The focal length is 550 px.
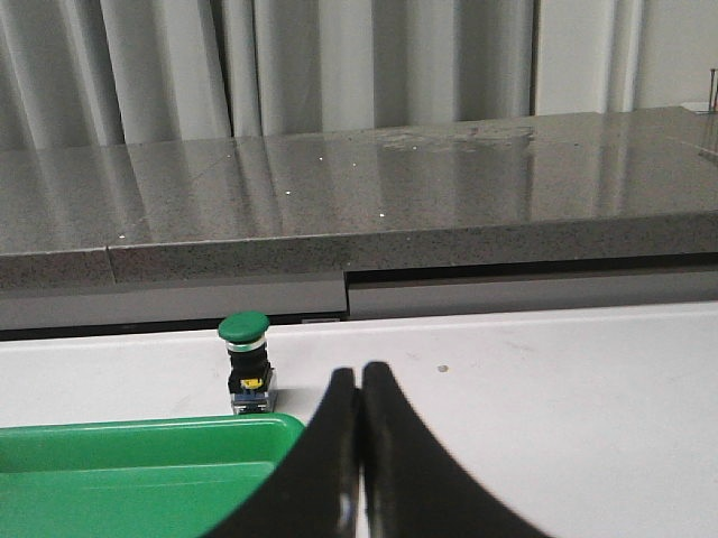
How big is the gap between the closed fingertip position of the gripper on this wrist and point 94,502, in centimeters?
32.9

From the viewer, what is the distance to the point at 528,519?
32.9 cm

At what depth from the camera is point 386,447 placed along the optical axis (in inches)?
3.18

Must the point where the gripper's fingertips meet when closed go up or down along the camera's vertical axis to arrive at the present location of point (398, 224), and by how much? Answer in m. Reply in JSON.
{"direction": "up", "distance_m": 0.062}

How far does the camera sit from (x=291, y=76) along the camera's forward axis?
1094mm

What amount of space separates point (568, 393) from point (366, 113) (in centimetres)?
79.0

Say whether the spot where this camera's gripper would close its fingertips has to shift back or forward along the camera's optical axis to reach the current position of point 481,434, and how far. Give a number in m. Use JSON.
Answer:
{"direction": "forward", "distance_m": 0.281}

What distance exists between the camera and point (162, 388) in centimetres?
48.1

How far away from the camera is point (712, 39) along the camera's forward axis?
100.3cm

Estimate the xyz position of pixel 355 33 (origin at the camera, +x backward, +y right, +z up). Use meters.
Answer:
(-1.057, -0.001, 0.425)

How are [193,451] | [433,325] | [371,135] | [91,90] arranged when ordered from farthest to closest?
1. [91,90]
2. [371,135]
3. [433,325]
4. [193,451]

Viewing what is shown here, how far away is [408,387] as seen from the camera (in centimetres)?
45.5

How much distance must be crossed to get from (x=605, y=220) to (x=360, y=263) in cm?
22.8

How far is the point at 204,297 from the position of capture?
1.848 ft

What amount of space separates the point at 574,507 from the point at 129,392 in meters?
0.357

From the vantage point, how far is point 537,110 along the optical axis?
3.550 feet

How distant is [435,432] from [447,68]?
827mm

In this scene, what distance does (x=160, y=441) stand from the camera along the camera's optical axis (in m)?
0.387

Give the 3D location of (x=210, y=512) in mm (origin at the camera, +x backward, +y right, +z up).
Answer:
(-350, -91, -161)

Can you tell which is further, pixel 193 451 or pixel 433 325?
pixel 433 325

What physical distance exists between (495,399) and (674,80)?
0.887m

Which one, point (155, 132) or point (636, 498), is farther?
point (155, 132)

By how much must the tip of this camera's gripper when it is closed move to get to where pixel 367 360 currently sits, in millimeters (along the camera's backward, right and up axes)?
(-379, 8, -62)

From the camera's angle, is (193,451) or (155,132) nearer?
(193,451)

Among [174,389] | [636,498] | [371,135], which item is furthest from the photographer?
[371,135]

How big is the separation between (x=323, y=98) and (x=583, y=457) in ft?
3.019

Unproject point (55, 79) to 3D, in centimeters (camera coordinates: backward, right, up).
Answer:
(-111.3, -59.9, 35.4)
